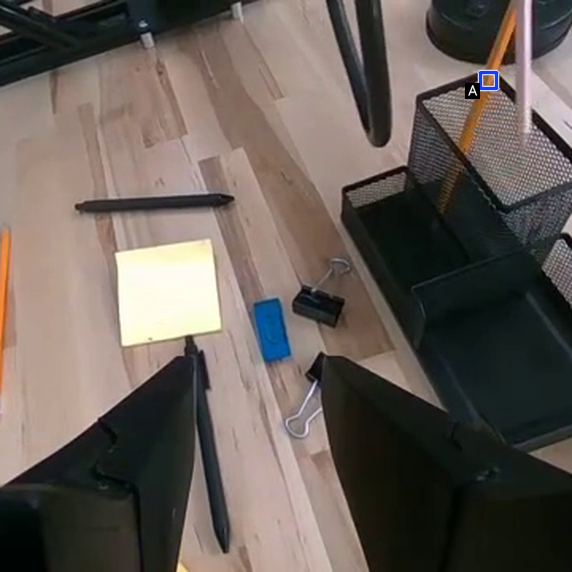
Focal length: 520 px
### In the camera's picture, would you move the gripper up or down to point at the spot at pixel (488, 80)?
up

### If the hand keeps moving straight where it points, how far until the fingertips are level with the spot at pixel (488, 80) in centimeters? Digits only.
23.9

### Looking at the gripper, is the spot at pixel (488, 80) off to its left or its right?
right

